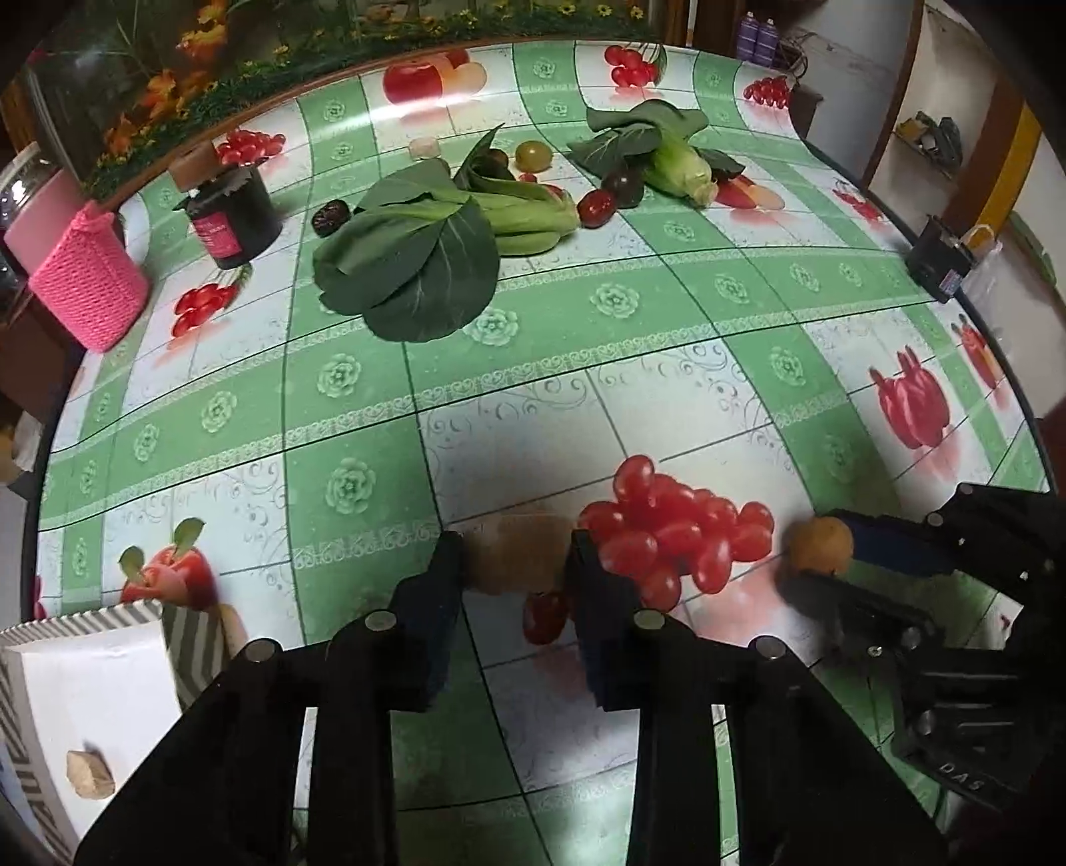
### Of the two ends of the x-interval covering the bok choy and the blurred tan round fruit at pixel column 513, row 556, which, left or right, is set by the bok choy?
right

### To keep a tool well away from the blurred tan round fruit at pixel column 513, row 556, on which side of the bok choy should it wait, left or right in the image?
right

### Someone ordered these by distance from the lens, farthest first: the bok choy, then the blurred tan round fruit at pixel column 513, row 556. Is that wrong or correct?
correct

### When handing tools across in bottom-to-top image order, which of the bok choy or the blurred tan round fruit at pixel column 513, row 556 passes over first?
the blurred tan round fruit

